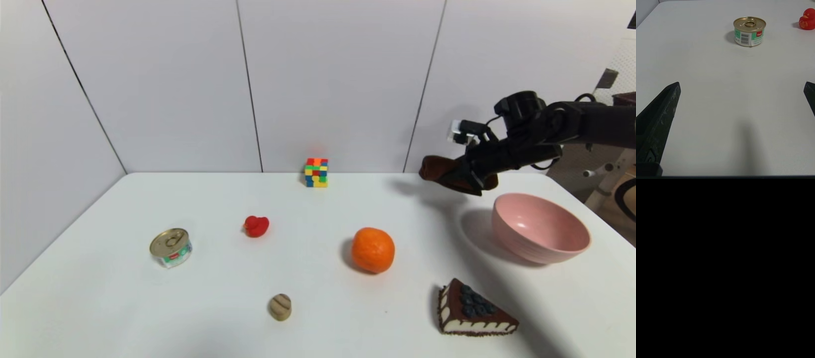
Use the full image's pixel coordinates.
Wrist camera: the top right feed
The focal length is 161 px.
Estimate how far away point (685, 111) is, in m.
0.231
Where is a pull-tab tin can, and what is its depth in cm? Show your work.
Position in the image: (749, 31)
Edge pixels: (734, 31), (763, 31)
Apparent size = 763 - 734 = 29 px
Physical size ≈ 6.0 cm
Depth = focal length * physical size / apparent size = 161 * 6.0 / 29 = 33.3 cm
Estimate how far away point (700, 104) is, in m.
0.239
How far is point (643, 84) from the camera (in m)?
0.275
